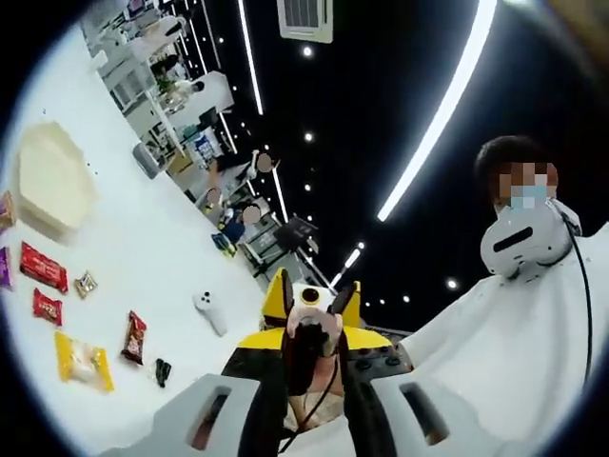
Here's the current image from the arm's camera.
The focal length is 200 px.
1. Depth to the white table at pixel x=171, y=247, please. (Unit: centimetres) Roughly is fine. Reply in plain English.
It's about 52 cm away.
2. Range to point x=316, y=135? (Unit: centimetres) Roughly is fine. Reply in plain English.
330 cm.
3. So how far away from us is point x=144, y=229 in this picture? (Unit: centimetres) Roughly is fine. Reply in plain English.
39 cm from the camera.
